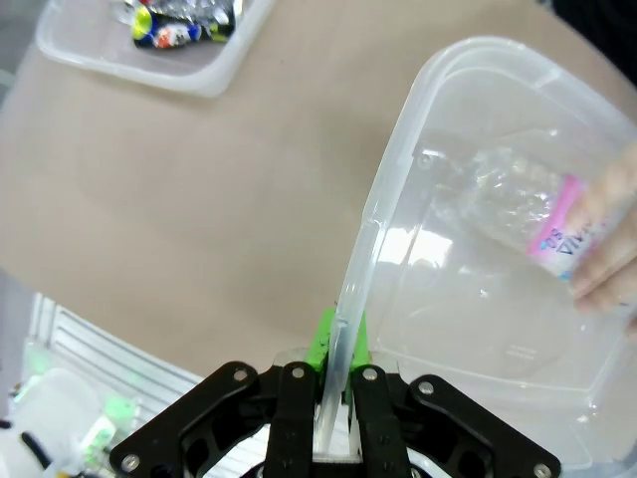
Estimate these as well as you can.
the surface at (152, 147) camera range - 33.1 cm
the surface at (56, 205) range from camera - 33.0 cm
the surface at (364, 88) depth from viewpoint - 33.8 cm
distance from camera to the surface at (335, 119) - 34.0 cm
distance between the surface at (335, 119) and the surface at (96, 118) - 25.9 cm
